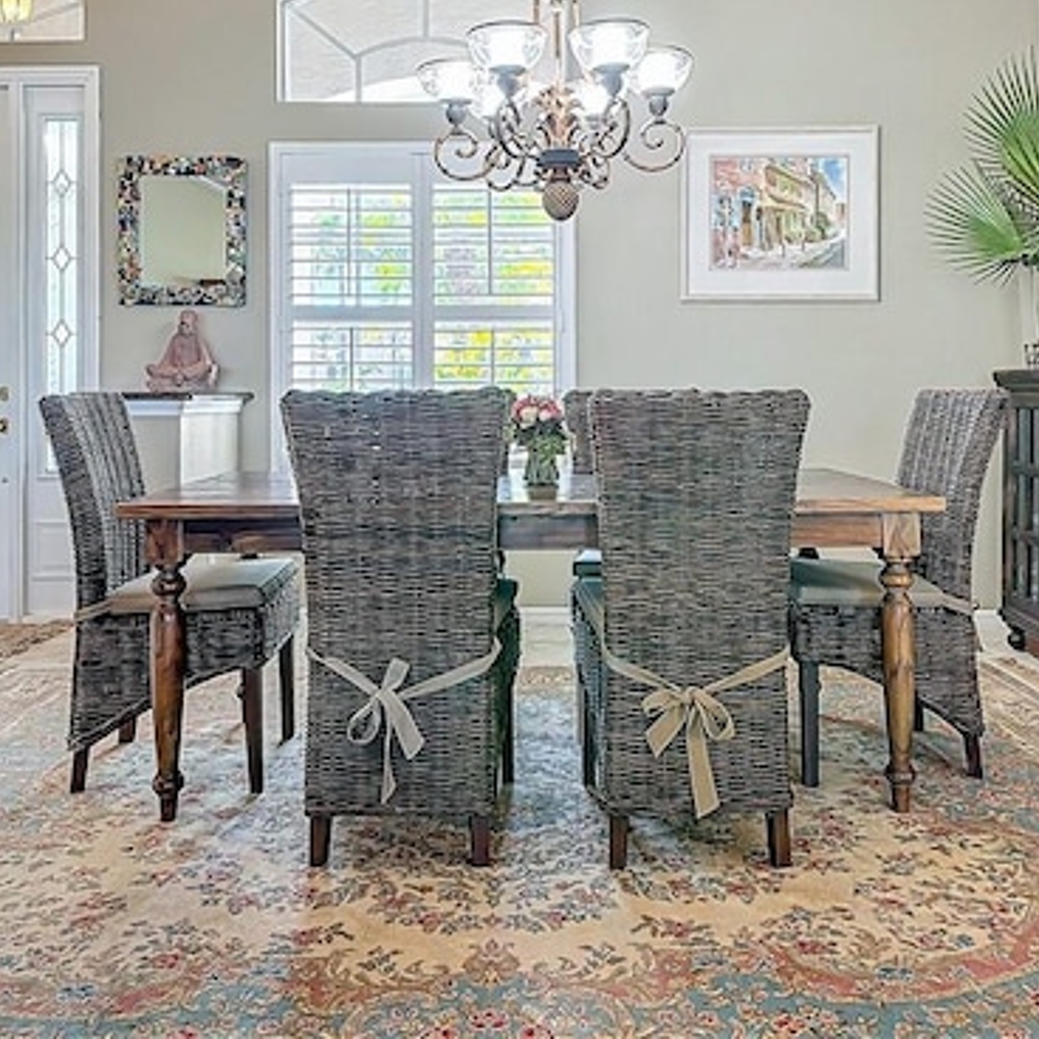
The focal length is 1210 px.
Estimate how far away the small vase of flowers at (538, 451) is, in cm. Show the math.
Edges: (530, 394), (546, 496)
True span ≈ 26.9 cm
Span in the image = √((546 - 530)² + (496 - 394)²) = 103 px
Depth = focal length × true span / span in the image = 1210 × 26.9 / 103 = 316.0 cm
